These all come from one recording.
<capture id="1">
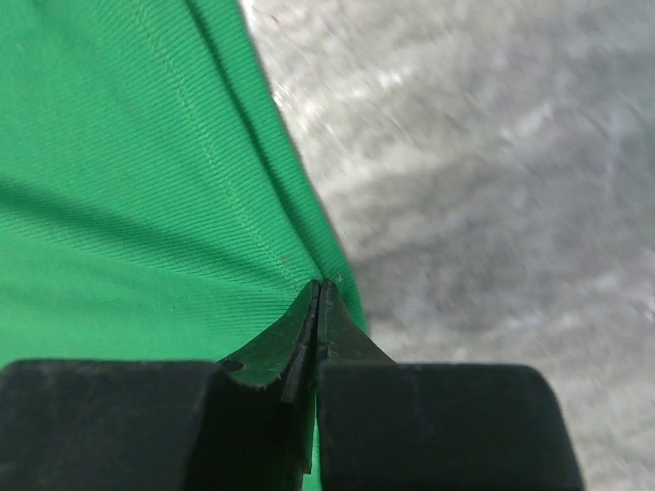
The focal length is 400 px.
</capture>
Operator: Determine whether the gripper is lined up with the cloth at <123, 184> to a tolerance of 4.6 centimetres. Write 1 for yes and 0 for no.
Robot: 0
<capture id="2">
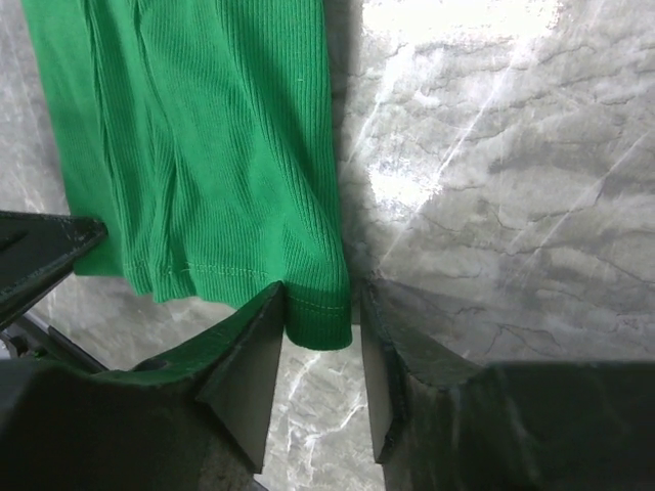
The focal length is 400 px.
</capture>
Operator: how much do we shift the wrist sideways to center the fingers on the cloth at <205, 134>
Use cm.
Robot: left: 4.7 centimetres
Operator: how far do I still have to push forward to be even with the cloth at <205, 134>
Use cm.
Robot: about 5.4 centimetres
